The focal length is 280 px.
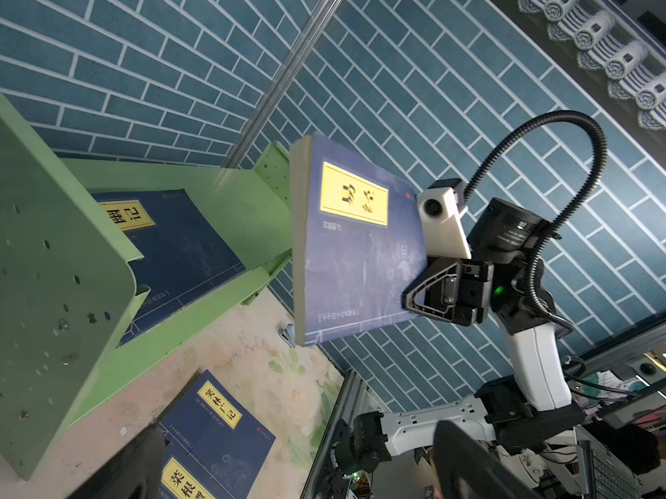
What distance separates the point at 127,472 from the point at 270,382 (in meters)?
0.62

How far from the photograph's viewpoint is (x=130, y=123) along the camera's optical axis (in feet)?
1.73

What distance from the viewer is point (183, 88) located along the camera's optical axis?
57.7 centimetres

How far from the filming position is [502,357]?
80.0cm

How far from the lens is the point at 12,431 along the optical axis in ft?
0.79

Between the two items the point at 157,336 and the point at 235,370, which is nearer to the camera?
the point at 157,336

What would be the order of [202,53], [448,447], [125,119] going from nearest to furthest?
[448,447], [125,119], [202,53]

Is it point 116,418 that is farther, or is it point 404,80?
point 404,80

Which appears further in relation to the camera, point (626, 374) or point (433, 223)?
point (626, 374)

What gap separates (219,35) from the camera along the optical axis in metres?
0.56

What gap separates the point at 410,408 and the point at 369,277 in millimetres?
817

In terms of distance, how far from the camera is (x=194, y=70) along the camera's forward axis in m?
0.57

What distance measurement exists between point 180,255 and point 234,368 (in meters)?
0.39

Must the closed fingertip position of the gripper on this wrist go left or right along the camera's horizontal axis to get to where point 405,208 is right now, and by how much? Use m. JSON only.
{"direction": "right", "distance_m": 0.084}

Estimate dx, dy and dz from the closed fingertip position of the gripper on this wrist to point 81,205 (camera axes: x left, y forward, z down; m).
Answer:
(0.136, 0.062, -0.083)

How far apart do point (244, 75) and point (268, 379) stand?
0.69 metres

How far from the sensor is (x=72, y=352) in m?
0.18

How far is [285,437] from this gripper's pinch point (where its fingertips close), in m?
0.58

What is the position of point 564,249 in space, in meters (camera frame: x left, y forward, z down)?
(-0.524, 0.723, 0.004)

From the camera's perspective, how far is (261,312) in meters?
0.77

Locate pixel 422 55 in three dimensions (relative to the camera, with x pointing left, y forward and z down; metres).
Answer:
(-0.201, 0.726, -0.419)

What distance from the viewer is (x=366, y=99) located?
0.77m

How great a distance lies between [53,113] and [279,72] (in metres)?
0.54

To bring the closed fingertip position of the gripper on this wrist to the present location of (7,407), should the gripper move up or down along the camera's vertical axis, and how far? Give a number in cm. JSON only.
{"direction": "down", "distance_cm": 8.9}

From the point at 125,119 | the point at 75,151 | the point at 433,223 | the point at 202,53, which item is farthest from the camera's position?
the point at 202,53

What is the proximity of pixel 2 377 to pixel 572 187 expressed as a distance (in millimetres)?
983

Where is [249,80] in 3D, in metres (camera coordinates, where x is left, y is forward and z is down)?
(0.219, 0.724, -0.397)
